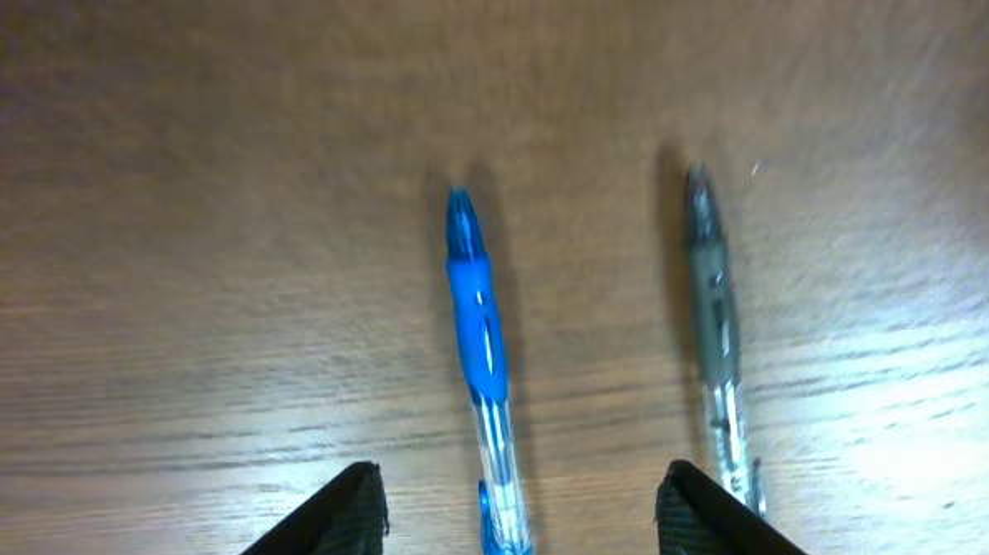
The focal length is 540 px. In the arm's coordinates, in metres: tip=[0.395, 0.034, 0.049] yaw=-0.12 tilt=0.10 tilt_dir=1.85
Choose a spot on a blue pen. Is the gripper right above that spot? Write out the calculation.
Blue pen: at (482, 381)
Going straight down, the gripper lands at: (537, 344)
Error right in the picture ~ -0.014 m
Error up in the picture ~ -0.007 m
Picture right, in the arm's axes = (cos(yaw), sin(yaw)) = (cos(-0.12), sin(-0.12)) = (0.993, -0.120)
Picture up, in the arm's axes = (-sin(yaw), cos(yaw)) = (0.120, 0.993)
Move = error right * picture right + error up * picture up = -0.014 * (0.993, -0.120) + (-0.007) * (0.120, 0.993) = (-0.015, -0.005) m
Goal = tip + move = (0.395, 0.034) + (-0.015, -0.005) = (0.380, 0.029) m
Length of the move = sqrt((-0.015)**2 + (-0.005)**2) = 0.016 m
Lined up (within 0.02 m)? 0.016 < 0.02, so yes
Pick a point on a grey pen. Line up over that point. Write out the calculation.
Grey pen: at (718, 338)
Going straight down, the gripper lands at: (537, 344)
Error right in the picture ~ 0.048 m
Error up in the picture ~ 0.007 m
Picture right, in the arm's axes = (cos(yaw), sin(yaw)) = (cos(-0.12), sin(-0.12)) = (0.993, -0.120)
Picture up, in the arm's axes = (-sin(yaw), cos(yaw)) = (0.120, 0.993)
Move = error right * picture right + error up * picture up = 0.048 * (0.993, -0.120) + 0.007 * (0.120, 0.993) = (0.049, 0.001) m
Goal = tip + move = (0.395, 0.034) + (0.049, 0.001) = (0.444, 0.035) m
Length of the move = sqrt(0.049**2 + 0.001**2) = 0.049 m
Lined up already (within 0.02 m)? 0.049 >= 0.02, so no
